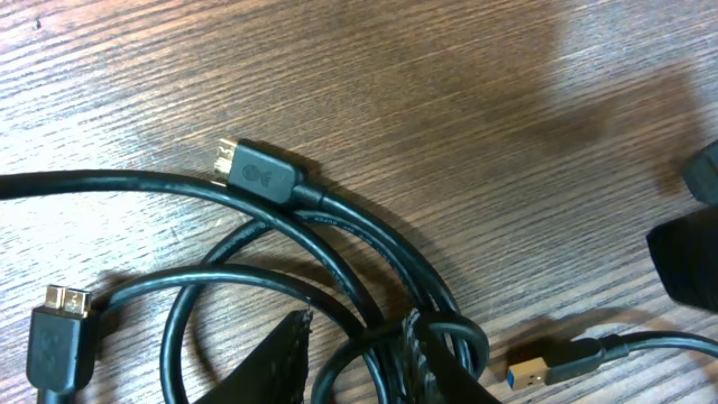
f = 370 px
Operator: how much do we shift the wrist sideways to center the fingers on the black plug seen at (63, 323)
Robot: Left 3.2 in
